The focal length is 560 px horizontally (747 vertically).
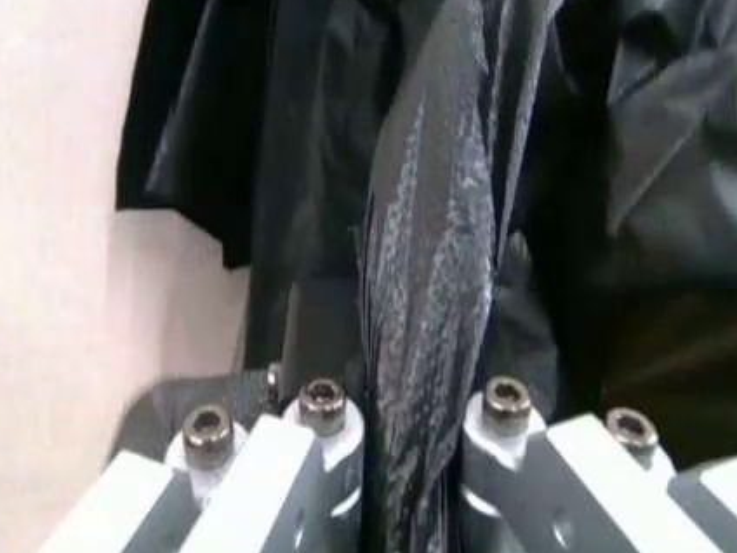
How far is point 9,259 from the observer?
28.8cm

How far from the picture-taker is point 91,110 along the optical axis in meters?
0.289

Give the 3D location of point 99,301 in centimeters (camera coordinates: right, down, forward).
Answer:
(-15.6, 1.1, 31.6)

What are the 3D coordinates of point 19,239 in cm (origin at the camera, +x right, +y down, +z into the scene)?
(-18.7, -1.5, 28.8)

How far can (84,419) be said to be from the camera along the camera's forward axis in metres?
0.329

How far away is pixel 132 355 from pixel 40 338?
2.02 inches

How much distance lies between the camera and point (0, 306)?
0.292m

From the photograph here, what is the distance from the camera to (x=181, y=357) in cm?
35.0

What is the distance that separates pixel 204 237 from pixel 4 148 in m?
0.111

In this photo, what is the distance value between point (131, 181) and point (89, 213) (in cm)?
3.3

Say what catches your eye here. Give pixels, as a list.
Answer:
- garbage bag [430, 296]

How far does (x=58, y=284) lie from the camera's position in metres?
0.303

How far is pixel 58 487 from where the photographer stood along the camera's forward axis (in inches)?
13.10

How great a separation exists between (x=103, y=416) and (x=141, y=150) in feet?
0.428

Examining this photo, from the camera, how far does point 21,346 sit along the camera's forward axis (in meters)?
0.302
